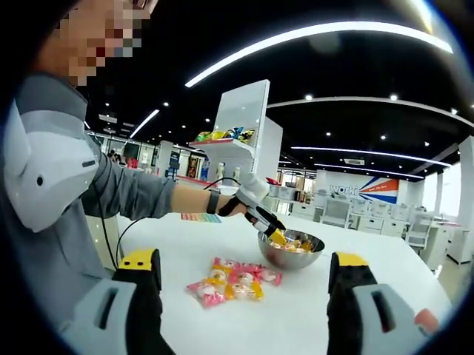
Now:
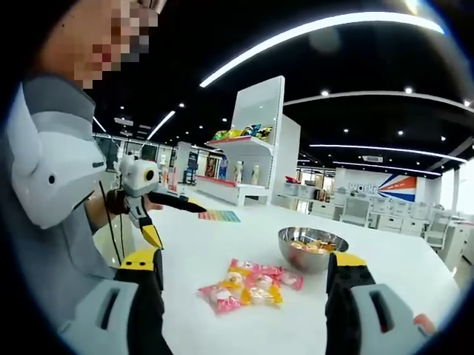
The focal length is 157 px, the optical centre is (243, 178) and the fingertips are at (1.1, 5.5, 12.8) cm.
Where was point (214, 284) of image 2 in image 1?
[199, 281]
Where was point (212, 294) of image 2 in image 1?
[198, 290]
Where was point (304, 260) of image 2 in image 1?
[283, 259]
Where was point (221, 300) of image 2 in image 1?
[207, 295]
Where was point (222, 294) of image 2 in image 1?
[208, 290]
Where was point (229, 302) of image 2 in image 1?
[215, 296]
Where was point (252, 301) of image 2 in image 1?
[236, 296]
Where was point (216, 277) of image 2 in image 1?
[201, 274]
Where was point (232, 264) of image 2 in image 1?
[216, 262]
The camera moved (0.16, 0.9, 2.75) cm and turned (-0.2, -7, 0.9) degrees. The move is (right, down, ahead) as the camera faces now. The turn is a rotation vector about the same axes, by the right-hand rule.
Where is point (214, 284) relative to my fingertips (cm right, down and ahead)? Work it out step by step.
Match in image 1: (199, 281)
Lens distortion: too large to triangulate
Depth: about 26.4 cm
Right of the camera: about -6.1 cm
Down from the camera: about 21.8 cm
From the fingertips = (right, down, depth) - fingertips = (-6.1, 21.8, 26.4) - (1.1, 5.5, 12.8) = (-7.2, 16.3, 13.6) cm
If I closed now, would that point be between the fingertips? no
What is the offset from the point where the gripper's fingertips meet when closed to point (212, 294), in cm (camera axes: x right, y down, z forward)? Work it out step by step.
Match in image 1: (198, 290)
Lens distortion: too large to triangulate
Depth: about 21.2 cm
Right of the camera: about -5.5 cm
Down from the camera: about 20.2 cm
From the fingertips = (right, down, depth) - fingertips = (-5.5, 20.2, 21.2) - (1.1, 5.5, 12.8) = (-6.6, 14.7, 8.4) cm
If I closed now, would that point be between the fingertips? no
